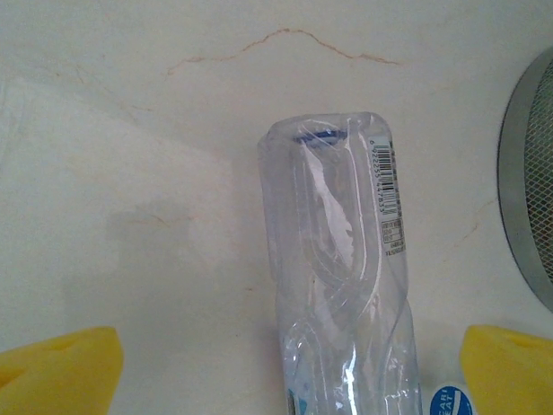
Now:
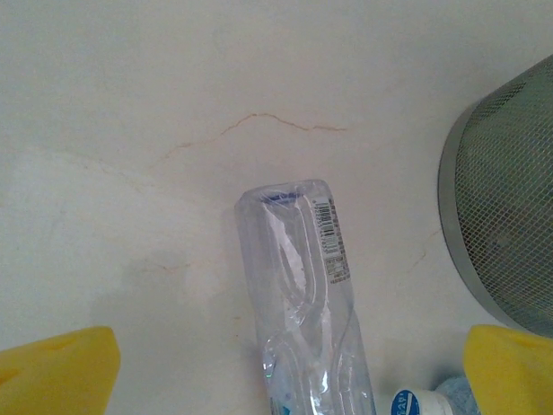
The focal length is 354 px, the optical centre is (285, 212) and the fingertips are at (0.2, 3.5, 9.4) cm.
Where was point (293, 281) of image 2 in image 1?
[334, 248]
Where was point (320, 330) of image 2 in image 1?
[367, 315]
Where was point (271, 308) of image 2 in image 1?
[300, 282]
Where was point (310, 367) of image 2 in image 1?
[349, 364]
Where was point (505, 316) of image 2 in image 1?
out of view
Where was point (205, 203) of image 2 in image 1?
[217, 138]
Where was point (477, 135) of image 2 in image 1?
out of view
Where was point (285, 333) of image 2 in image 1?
[317, 317]
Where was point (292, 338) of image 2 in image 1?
[325, 324]
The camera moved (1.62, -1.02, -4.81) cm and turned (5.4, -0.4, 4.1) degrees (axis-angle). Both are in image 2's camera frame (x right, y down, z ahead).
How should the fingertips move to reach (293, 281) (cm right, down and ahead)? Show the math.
Same point in image 1: (334, 248)
Lens distortion: small
Without the rotation = (334, 248) rotated by (-5.4, 0.4, -4.1) degrees = (341, 278)
Parallax in x = 341 − 293 = 48 px
Pixels from centre = 341 − 285 = 56 px
Depth = (focal length × move right − pixels from centre × move ahead) / parallax = (354 × 1.62 − 56 × (-4.81)) / 48 = (573.48 − (-269.36)) / 48 = 842.84 / 48 = 17.6 cm
Right of the camera = (x − centre x) × depth / focal length = (293 − 285) × 17.6 / 354 = 0.4 cm
Down from the camera = (y − centre y) × depth / focal length = (281 − 212) × 17.6 / 354 = 3.4 cm
From the fingertips = (right, down, depth) − fingertips = (0.4, 3.4, 17.6) − (0.2, 3.5, 9.4) = (0.2, -0.1, 8.2) cm
If I closed now, would that point be between the fingertips? no
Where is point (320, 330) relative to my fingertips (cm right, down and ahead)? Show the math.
Same point in image 1: (367, 315)
Lens distortion: small
Without the rotation = (367, 315) rotated by (-5.4, 0.4, -4.1) degrees = (381, 346)
Parallax in x = 381 − 320 = 61 px
Pixels from centre = 381 − 285 = 96 px
Depth = (focal length × move right − pixels from centre × move ahead) / parallax = (354 × 1.62 − 96 × (-4.81)) / 61 = (573.48 − (-461.76)) / 61 = 1035.24 / 61 = 17.0 cm
Right of the camera = (x − centre x) × depth / focal length = (320 − 285) × 17.0 / 354 = 1.7 cm
Down from the camera = (y − centre y) × depth / focal length = (330 − 212) × 17.0 / 354 = 5.7 cm
From the fingertips = (right, down, depth) − fingertips = (1.7, 5.7, 17.0) − (0.2, 3.5, 9.4) = (1.5, 2.2, 7.6) cm
If I closed now, would that point be between the fingertips? no
